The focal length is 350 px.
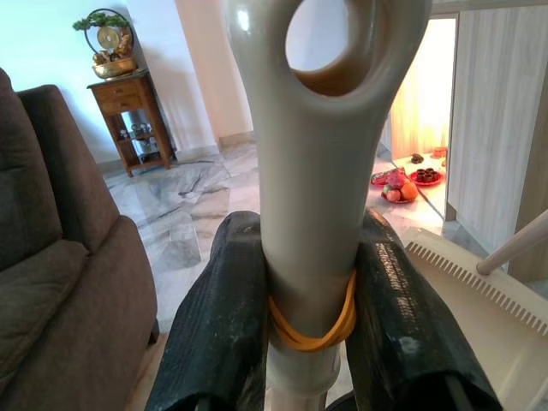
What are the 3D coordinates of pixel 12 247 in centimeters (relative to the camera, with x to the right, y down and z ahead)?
(-60.3, 9.6, 79.0)

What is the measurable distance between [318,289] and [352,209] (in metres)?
0.018

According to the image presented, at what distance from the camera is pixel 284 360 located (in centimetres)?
8.4

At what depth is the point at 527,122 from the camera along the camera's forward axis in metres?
0.885

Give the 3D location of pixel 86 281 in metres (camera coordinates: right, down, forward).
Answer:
(-0.445, 0.178, 0.808)

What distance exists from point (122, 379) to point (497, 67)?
1296 millimetres

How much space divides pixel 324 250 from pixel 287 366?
0.038 meters

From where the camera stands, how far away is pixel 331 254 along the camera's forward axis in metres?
0.066

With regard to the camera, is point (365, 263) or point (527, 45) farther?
point (527, 45)

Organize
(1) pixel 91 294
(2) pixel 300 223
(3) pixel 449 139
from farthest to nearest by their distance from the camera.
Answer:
(3) pixel 449 139 > (1) pixel 91 294 > (2) pixel 300 223

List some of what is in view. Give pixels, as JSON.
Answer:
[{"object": "side table", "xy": [128, 103]}]

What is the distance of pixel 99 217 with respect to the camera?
2.946 feet

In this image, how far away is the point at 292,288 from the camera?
7.0 cm

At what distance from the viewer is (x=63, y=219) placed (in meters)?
0.837

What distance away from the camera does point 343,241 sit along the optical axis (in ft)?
0.217

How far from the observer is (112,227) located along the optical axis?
945mm

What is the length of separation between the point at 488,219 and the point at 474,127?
0.309m

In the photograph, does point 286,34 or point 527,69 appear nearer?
point 286,34
